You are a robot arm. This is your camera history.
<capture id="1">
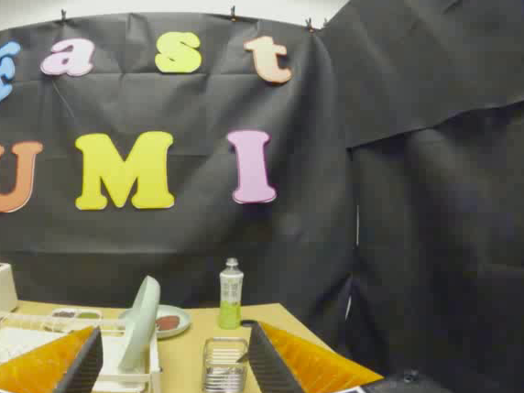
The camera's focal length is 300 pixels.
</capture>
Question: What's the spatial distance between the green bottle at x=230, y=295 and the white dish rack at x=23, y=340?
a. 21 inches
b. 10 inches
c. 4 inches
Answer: a

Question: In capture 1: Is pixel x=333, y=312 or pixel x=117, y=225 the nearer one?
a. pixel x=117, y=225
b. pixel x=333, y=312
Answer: a

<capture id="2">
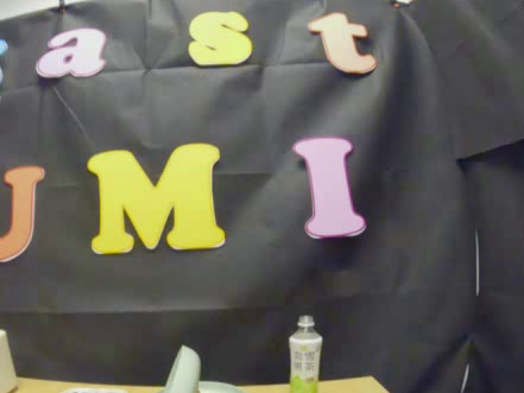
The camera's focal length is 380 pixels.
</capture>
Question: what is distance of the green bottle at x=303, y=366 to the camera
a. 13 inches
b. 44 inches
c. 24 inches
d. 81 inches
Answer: c

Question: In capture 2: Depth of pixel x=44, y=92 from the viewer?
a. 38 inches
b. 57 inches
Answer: a

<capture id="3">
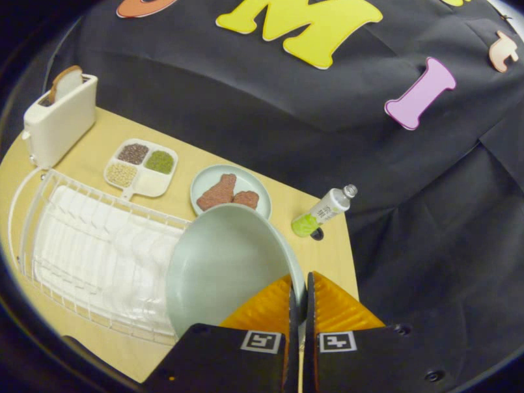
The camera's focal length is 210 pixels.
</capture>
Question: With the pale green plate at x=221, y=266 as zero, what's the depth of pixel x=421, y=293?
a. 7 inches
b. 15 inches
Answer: b

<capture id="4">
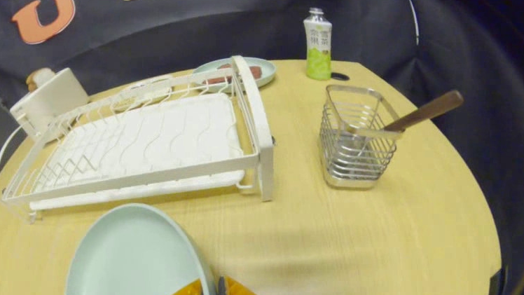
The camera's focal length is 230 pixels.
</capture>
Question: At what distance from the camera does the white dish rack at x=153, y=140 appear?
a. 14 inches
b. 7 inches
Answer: a

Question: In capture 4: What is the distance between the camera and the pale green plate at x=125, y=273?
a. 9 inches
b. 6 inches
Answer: b

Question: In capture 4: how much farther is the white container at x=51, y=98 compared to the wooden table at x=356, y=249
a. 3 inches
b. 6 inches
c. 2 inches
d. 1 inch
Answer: b

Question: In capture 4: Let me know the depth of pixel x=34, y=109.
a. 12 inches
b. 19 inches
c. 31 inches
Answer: a

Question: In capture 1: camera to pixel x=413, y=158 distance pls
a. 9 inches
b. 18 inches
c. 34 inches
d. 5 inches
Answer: c

